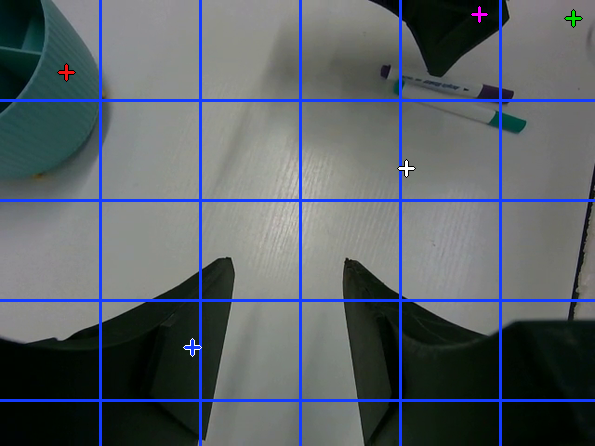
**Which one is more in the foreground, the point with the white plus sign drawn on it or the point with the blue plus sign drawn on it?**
The point with the blue plus sign drawn on it

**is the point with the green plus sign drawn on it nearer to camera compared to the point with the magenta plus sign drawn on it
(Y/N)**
N

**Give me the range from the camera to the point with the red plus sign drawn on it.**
Roughly 250mm

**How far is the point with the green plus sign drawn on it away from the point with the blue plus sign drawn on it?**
Roughly 457mm

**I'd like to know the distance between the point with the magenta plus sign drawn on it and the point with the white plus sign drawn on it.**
Roughly 125mm

